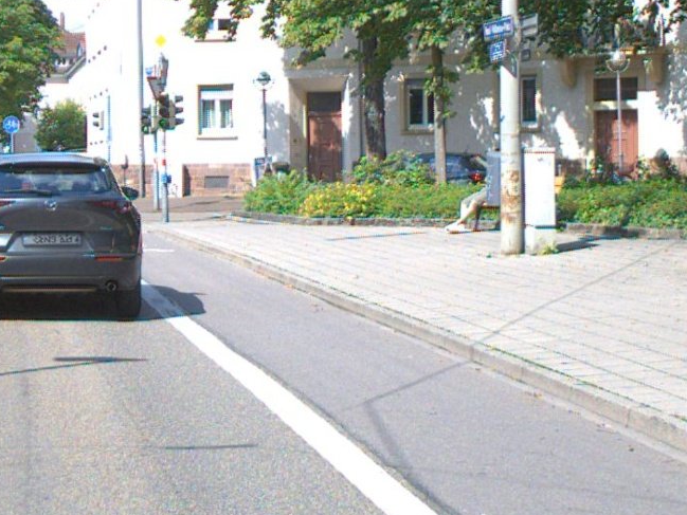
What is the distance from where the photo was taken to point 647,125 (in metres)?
49.8

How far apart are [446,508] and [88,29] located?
2328 inches

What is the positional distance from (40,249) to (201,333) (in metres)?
1.73

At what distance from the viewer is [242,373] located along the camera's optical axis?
1213 centimetres

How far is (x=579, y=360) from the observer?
40.4 feet

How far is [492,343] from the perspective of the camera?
13.5 meters

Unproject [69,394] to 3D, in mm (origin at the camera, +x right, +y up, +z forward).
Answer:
(-1757, -844, 10916)

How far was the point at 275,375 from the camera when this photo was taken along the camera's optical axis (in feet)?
39.5

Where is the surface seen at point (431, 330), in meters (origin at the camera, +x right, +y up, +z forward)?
(0.74, -0.59, 14.69)

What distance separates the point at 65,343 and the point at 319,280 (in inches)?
253

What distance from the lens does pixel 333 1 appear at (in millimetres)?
35165

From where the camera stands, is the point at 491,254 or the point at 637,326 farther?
the point at 491,254

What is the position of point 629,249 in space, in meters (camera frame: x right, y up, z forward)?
(3.68, 0.11, 22.46)

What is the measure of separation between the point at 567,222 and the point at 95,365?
15.3m

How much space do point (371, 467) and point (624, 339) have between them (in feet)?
16.4

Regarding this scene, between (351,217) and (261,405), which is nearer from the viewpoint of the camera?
(261,405)

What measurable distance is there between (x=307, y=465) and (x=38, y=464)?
1.36 m

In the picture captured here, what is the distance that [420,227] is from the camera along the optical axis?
2970 centimetres

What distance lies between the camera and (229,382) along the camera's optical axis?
1174cm

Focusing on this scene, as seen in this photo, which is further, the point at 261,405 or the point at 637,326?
the point at 637,326

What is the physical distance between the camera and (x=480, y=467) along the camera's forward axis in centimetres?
873

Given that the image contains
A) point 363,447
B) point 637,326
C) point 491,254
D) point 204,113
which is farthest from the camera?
point 204,113

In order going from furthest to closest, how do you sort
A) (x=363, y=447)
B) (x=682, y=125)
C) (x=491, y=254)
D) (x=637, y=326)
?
(x=682, y=125)
(x=491, y=254)
(x=637, y=326)
(x=363, y=447)
